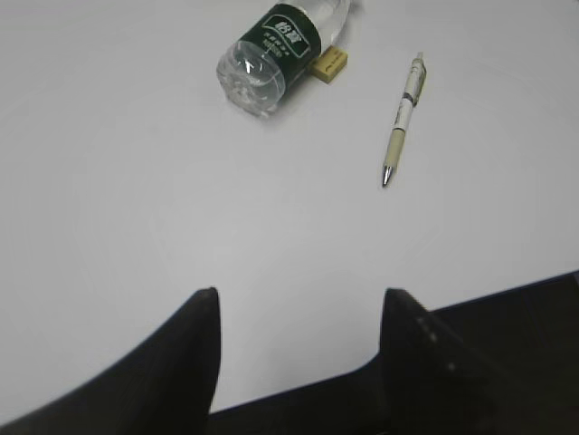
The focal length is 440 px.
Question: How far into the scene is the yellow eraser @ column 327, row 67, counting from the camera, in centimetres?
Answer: 40.7 centimetres

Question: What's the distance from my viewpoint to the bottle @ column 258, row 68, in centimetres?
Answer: 36.0 centimetres

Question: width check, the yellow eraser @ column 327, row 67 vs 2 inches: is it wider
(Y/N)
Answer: N

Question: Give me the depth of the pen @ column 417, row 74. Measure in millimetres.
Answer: 406 millimetres

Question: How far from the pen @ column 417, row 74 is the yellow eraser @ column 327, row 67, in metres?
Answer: 0.082 metres

